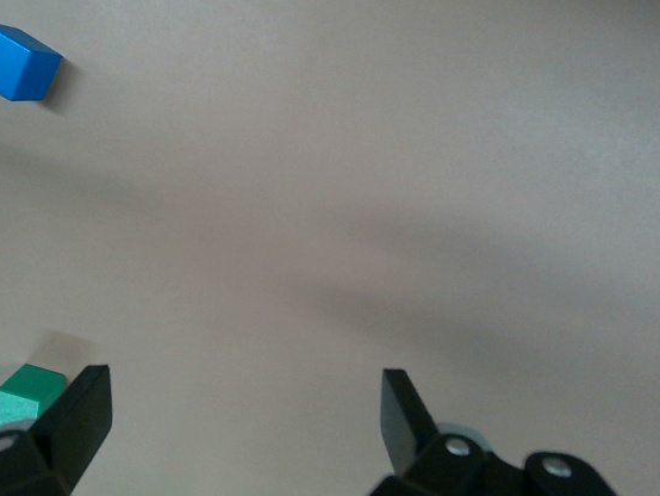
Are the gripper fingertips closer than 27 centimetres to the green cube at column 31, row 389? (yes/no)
No.
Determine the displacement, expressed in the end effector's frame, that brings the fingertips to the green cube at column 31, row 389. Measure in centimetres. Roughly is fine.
left by 26; down by 17; forward by 31
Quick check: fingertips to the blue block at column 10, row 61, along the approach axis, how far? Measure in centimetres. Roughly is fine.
25
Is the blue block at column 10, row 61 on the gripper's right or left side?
left
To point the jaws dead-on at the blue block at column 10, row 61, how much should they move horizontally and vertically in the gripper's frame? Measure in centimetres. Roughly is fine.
left by 22; up by 16
